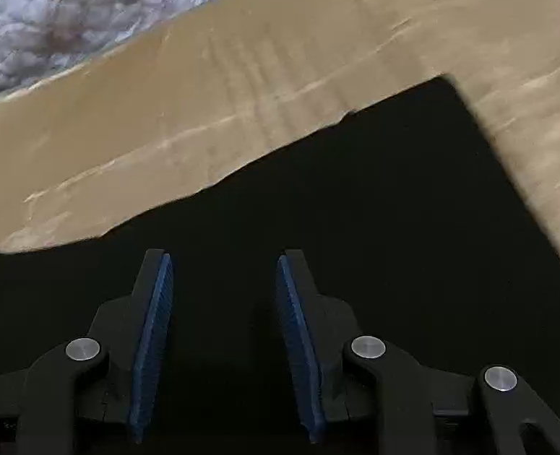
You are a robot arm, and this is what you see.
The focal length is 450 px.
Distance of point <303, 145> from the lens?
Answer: The distance between the lens and point <303, 145> is 20.8 cm.
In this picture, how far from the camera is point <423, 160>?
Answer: The camera sees point <423, 160> at a depth of 18.2 cm.
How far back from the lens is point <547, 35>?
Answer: Measured from the camera, point <547, 35> is 21.4 cm away.
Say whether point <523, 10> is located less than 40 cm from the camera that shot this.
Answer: Yes
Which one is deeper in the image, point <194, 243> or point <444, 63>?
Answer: Between point <444, 63> and point <194, 243>, the one lying at greater depth is point <444, 63>.
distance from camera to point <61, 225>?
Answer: The camera sees point <61, 225> at a depth of 25.5 cm.
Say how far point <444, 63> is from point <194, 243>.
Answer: The Euclidean distance from point <444, 63> to point <194, 243> measures 16.6 cm.
